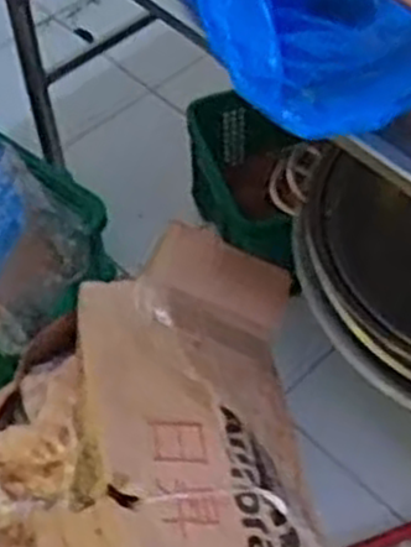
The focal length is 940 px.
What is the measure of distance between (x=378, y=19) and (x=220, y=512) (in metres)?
0.612

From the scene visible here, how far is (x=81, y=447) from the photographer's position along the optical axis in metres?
1.215

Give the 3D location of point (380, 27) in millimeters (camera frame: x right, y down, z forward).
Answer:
(186, -261, 976)

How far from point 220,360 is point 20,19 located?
717 millimetres

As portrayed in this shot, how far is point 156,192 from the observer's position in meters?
2.067

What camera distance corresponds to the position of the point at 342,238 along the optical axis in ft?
4.604

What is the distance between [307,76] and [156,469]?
19.84 inches

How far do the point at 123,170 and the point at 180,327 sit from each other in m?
0.794

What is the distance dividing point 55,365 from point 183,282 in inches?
8.40

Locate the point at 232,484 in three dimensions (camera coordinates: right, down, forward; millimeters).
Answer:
(34, 259, 1207)

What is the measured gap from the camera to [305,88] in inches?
40.19

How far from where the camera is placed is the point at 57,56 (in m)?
2.219

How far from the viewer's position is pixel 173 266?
1.370 m

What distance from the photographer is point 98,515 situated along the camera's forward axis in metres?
1.132

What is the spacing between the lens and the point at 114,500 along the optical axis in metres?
1.137

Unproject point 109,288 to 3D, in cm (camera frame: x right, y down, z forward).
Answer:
(-12.9, 1.9, 129.2)

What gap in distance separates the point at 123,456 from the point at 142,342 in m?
0.162

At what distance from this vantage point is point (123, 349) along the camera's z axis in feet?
4.117
